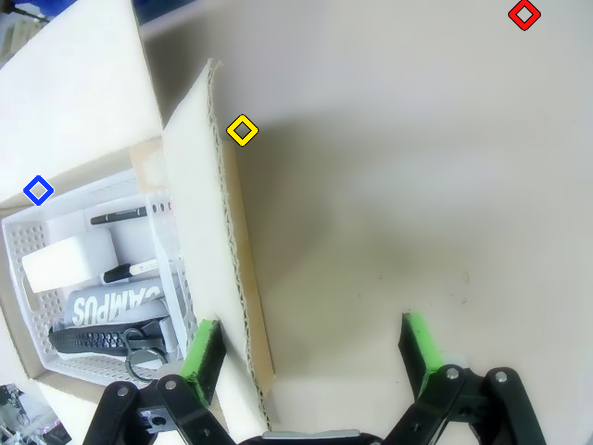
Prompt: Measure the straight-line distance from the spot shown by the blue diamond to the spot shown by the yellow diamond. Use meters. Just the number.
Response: 0.233

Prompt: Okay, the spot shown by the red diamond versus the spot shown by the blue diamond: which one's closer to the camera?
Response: spot shown by the red diamond

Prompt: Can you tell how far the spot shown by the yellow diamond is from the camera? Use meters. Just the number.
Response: 0.299

